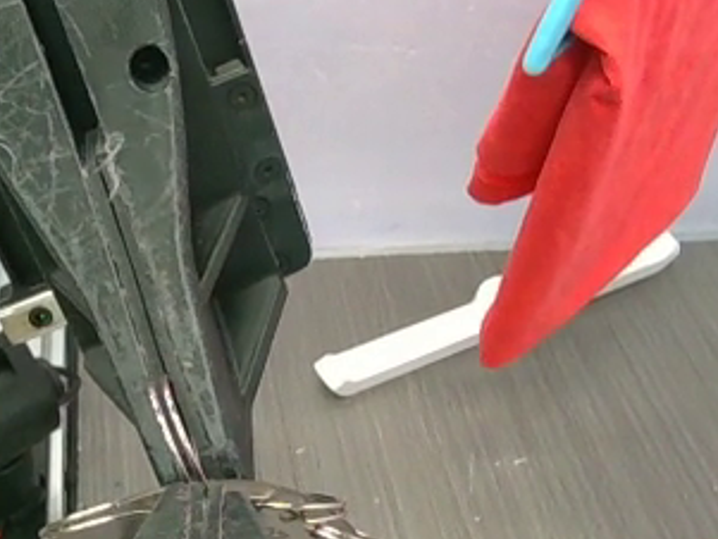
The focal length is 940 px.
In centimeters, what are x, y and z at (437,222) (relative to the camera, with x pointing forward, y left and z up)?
(93.7, -7.3, 4.3)

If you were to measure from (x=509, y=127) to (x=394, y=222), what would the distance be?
0.420 metres

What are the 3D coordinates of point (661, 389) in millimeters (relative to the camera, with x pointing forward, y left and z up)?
(796, -243, -100)

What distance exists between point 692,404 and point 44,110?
70.9 centimetres

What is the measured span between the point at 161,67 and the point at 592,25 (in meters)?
0.303

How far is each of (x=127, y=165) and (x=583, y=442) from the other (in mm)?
628

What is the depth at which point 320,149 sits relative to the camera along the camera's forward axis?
0.865m

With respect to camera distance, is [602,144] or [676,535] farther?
[676,535]

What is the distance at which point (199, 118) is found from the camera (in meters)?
0.204

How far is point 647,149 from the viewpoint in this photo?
1.861 feet

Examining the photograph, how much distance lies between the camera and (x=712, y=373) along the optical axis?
81.8 centimetres

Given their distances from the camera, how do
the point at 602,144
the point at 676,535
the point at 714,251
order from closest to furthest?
1. the point at 602,144
2. the point at 676,535
3. the point at 714,251

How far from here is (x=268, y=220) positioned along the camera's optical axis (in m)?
0.220

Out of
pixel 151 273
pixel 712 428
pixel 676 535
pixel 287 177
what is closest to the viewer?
pixel 151 273

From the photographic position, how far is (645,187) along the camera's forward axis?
1.974 feet

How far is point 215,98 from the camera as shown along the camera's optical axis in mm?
206

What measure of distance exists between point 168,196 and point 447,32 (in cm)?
68.0

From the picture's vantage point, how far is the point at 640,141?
544mm

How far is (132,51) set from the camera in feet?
0.579

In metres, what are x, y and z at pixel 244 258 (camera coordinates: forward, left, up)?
(0.215, 0.026, 0.002)

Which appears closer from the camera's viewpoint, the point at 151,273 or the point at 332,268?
the point at 151,273

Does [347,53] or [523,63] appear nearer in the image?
[523,63]

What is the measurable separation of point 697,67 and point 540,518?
31.4cm
